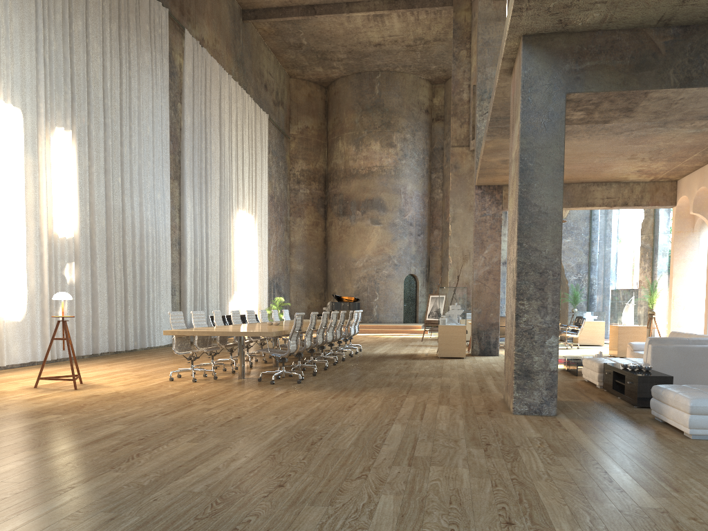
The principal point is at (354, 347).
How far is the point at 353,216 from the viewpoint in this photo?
27778mm

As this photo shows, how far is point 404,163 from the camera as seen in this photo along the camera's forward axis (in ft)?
90.2

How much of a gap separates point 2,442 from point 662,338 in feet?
26.2

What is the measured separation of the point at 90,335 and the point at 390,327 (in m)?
14.8

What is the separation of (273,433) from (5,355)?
7099 millimetres

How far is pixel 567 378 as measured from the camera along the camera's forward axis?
9628 millimetres

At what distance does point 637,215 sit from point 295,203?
15044mm

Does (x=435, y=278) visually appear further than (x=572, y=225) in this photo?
Yes

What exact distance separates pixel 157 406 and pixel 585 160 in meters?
8.95

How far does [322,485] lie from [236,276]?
17.8m

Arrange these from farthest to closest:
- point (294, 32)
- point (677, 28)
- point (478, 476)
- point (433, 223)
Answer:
point (433, 223), point (294, 32), point (677, 28), point (478, 476)

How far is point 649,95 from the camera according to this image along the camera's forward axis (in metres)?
6.11

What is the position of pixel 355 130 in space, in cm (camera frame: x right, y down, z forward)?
(8, -983, 2748)

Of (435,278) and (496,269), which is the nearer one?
(496,269)

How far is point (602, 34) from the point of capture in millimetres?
5990

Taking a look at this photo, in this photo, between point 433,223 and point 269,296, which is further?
point 433,223

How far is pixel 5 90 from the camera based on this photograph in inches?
395

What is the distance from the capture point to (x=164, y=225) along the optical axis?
15.7 meters

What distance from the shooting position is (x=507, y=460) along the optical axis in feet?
14.7

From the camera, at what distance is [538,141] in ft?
20.2

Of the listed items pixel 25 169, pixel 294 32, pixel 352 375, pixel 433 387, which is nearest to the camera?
pixel 433 387

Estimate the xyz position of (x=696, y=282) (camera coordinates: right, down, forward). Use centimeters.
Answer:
(742, -141, 1317)

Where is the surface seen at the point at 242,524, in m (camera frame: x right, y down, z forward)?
(-0.57, 0.91, 3.12)
